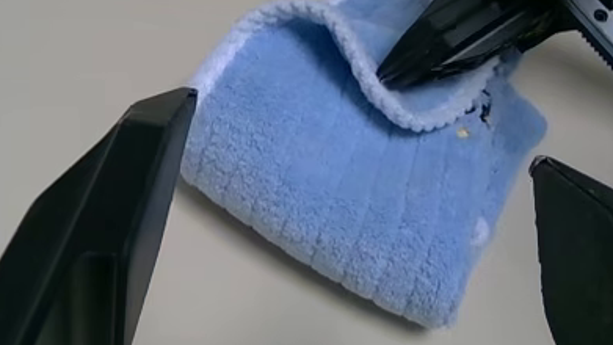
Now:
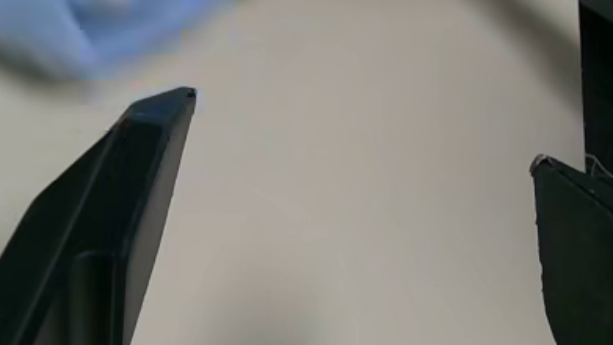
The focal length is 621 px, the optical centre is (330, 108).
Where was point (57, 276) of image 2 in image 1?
on the gripper
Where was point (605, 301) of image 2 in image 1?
on the gripper
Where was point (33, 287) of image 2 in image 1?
on the gripper
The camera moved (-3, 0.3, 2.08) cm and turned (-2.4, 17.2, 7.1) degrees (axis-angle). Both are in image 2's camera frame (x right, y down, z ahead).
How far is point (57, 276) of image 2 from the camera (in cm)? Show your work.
In image 1: it moves with the camera, so can't triangulate
Depth by eye: about 7.2 cm
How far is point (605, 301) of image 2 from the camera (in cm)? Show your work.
In image 1: it moves with the camera, so can't triangulate
Depth by eye: about 9.4 cm
